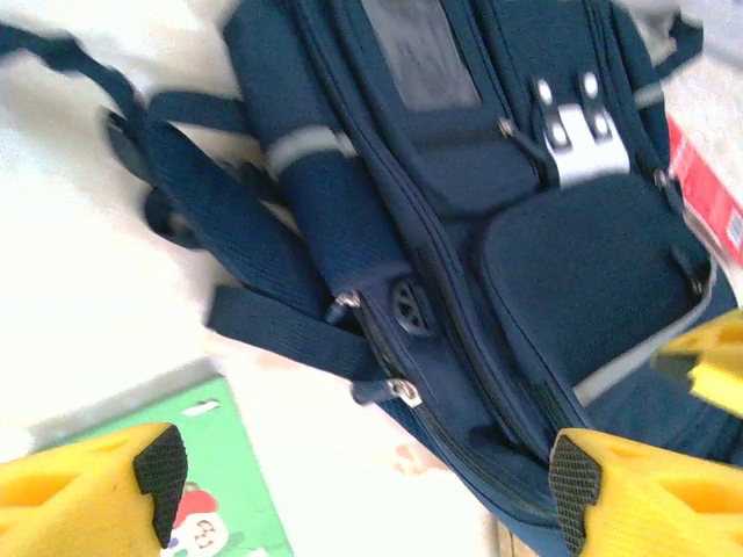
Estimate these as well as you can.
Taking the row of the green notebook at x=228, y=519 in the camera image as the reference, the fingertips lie above it.
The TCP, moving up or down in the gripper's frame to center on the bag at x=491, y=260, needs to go 2.7 centimetres down.
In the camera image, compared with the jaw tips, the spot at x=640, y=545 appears lower.
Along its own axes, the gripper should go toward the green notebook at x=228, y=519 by 6.9 centimetres to the left and 13.3 centimetres down.
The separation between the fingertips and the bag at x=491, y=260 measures 17.6 centimetres.
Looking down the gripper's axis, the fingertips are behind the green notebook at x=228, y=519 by 8.1 centimetres.
